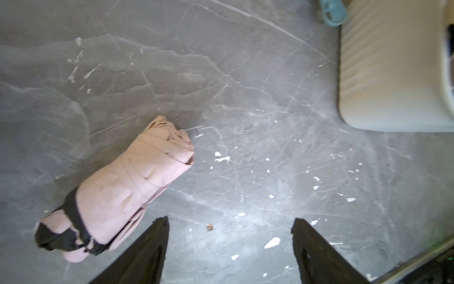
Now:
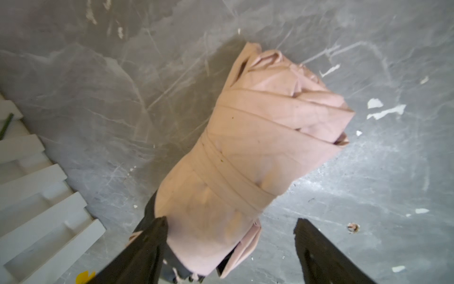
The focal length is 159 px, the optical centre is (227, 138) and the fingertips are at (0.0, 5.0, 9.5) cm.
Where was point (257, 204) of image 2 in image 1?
[142, 189]
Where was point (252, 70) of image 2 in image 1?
[155, 127]
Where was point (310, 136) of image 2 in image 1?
[172, 157]
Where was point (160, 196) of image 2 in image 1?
[84, 182]
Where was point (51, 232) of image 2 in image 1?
out of view
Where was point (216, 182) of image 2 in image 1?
[123, 174]
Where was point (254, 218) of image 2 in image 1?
[141, 200]
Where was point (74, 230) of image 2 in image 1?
out of view
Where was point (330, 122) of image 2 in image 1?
[181, 152]
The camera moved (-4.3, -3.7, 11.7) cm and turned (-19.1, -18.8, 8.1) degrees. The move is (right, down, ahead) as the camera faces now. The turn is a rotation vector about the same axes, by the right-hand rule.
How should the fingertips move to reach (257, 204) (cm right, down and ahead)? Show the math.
Same point in image 1: (142, 189)
Lens distortion: small
Without the rotation = (142, 189) rotated by (19.1, 18.8, -8.1) degrees = (207, 138)
Disparity in y = 138 - 204 = -66 px
Pixels from centre = 138 - 138 = 0 px
Depth = (focal length * move down - pixels from centre * move ahead) / disparity = (159 * (-3.7) - 0 * 11.7) / (-66) = (-588.3 - 0) / (-66) = -588.3 / (-66) = 8.9 cm
Right of the camera: about 1.7 cm
Down from the camera: about 3.5 cm
From the fingertips = (right, down, depth) - fingertips = (1.7, 3.5, 8.9) - (0.0, 5.0, 9.5) = (1.7, -1.5, -0.6) cm
Between the fingers? maybe
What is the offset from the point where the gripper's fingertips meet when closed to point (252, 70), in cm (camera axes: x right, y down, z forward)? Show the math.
Same point in image 1: (155, 127)
Lens distortion: small
Without the rotation = (155, 127) rotated by (19.1, 18.8, -8.1) degrees = (204, 81)
Disparity in x = 204 - 252 = -48 px
Pixels from centre = 204 - 227 = -23 px
Depth = (focal length * move right - pixels from centre * move ahead) / disparity = (159 * (-4.3) - (-23) * 11.7) / (-48) = (-683.7 - (-269.1)) / (-48) = -414.6 / (-48) = 8.6 cm
Right of the camera: about 1.4 cm
Down from the camera: about -3.4 cm
From the fingertips = (right, down, depth) - fingertips = (1.4, -3.4, 8.6) - (0.0, 5.0, 9.5) = (1.4, -8.4, -0.9) cm
Between the fingers? no
